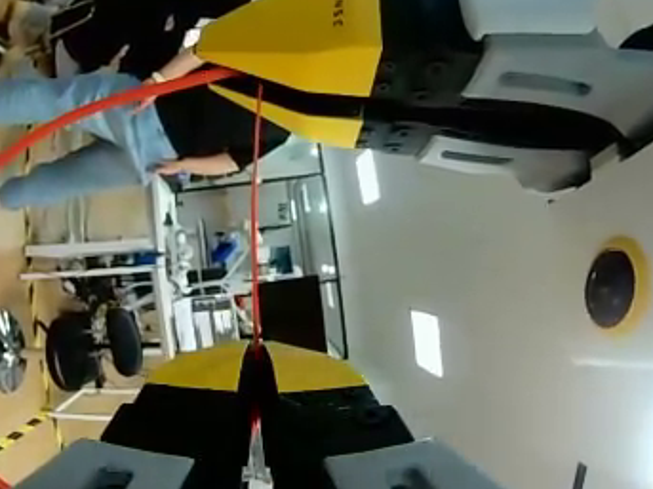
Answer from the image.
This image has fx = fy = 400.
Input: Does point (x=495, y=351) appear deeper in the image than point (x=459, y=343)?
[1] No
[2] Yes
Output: [1]
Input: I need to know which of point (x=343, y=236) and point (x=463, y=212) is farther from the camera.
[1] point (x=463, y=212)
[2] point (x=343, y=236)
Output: [2]
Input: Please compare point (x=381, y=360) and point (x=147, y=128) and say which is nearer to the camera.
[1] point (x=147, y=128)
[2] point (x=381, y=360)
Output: [1]
